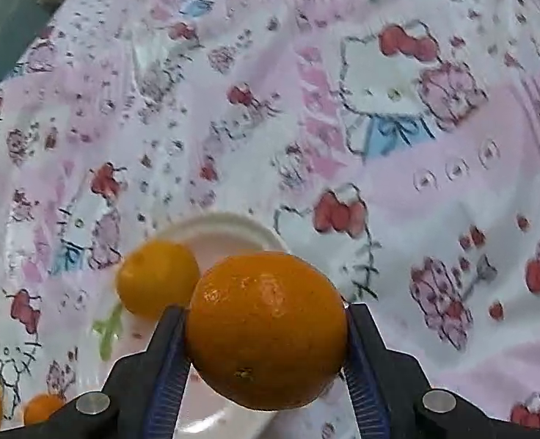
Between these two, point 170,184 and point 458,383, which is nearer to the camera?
point 458,383

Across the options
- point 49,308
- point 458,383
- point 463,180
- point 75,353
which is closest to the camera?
point 458,383

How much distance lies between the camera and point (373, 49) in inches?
13.83

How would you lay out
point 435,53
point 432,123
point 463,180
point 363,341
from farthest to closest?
point 435,53 → point 432,123 → point 463,180 → point 363,341

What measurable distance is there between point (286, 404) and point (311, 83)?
31.6cm

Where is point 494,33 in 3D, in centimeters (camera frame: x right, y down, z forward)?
(16.0, -13.1, 27.5)

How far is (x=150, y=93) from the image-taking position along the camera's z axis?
0.507m

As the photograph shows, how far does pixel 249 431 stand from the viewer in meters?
0.238

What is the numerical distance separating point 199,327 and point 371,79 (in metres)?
0.286

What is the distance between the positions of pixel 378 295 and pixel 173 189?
0.694 feet

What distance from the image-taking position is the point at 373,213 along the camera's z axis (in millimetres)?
278

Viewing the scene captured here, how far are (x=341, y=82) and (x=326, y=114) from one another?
3.5 cm

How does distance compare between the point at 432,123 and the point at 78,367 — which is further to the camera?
the point at 78,367

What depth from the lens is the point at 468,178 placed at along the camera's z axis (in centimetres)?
25.6

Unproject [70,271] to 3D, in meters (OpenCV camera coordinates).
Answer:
(-0.191, 0.051, 0.403)

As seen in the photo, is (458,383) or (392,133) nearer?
(458,383)

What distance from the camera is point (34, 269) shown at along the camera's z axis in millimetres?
425

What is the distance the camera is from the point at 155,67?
50.7 cm

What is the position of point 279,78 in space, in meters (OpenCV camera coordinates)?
(0.009, -0.129, 0.401)

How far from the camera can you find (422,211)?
0.262 metres

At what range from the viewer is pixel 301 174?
332 mm

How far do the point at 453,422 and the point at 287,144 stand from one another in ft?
0.985

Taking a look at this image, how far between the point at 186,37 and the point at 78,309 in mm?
324
